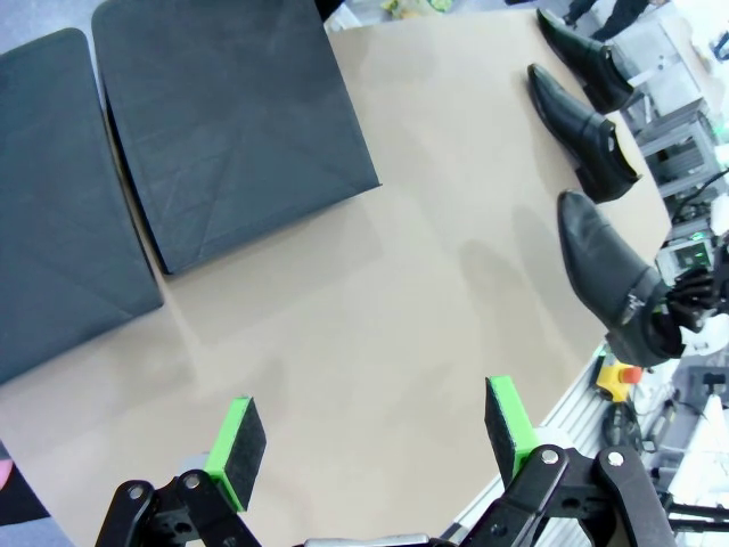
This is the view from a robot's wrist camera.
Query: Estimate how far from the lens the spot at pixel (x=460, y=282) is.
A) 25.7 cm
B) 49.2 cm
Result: B) 49.2 cm
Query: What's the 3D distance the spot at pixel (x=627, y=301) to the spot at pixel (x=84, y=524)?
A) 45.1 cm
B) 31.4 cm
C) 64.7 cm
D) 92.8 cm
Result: C) 64.7 cm
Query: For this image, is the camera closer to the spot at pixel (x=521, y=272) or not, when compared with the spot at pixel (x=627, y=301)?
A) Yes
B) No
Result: B) No
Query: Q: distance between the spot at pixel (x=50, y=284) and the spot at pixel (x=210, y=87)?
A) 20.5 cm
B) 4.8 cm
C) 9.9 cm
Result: A) 20.5 cm
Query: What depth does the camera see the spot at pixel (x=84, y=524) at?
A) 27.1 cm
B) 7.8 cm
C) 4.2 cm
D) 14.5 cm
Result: A) 27.1 cm
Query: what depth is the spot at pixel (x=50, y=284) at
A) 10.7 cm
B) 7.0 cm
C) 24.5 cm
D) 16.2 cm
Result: C) 24.5 cm
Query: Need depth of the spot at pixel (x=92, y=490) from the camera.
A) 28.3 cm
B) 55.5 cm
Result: A) 28.3 cm
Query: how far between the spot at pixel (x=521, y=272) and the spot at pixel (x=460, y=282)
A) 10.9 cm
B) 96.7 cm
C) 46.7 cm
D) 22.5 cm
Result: A) 10.9 cm
